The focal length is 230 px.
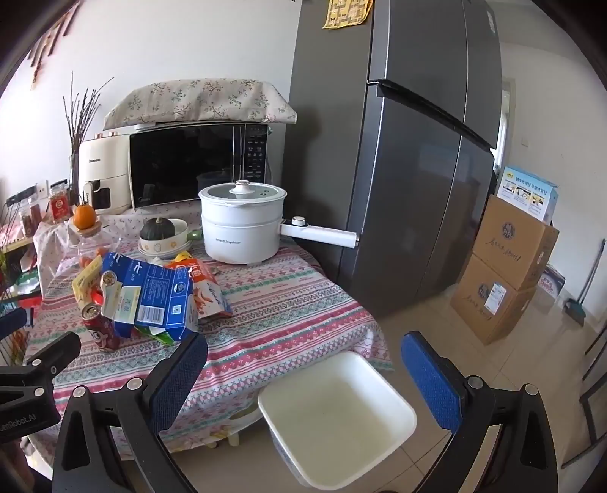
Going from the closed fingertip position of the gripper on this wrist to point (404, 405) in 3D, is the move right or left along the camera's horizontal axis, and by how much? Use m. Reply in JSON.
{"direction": "right", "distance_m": 0.177}

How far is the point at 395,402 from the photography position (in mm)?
354

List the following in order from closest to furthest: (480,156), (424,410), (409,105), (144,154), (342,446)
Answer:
(342,446) < (409,105) < (144,154) < (424,410) < (480,156)

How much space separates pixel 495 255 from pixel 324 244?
0.763 m

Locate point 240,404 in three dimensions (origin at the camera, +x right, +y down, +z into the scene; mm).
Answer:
(-106, 224, 323)

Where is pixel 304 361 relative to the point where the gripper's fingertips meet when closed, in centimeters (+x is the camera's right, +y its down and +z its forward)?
(-0.2, 12.0, 23.4)

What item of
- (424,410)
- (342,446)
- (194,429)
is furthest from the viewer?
(424,410)

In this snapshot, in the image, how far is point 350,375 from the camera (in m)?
0.443

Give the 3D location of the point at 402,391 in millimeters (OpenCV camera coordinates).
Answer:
(313, 399, 626)

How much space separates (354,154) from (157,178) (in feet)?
1.924

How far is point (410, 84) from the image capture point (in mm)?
425

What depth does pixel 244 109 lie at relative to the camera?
0.562 meters

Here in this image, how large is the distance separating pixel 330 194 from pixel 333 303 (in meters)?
0.375

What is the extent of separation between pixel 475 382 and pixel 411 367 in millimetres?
36

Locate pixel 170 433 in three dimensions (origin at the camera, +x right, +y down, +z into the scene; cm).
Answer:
(-21.8, 27.1, 26.0)

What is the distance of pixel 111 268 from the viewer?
30.1 centimetres

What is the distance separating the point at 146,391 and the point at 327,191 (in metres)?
0.735

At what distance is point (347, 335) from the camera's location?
1.370ft

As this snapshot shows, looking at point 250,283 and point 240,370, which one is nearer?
point 240,370

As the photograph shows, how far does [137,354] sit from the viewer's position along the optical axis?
0.310 meters

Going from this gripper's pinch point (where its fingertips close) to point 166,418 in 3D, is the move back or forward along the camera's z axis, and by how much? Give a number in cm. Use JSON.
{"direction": "back", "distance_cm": 6.6}

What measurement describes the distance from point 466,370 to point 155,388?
3.245 ft

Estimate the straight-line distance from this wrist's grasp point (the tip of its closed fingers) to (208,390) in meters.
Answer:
0.258

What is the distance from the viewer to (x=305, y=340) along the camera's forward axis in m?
0.400

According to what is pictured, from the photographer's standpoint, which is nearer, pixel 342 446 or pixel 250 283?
pixel 342 446

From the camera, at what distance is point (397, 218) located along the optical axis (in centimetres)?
64.4
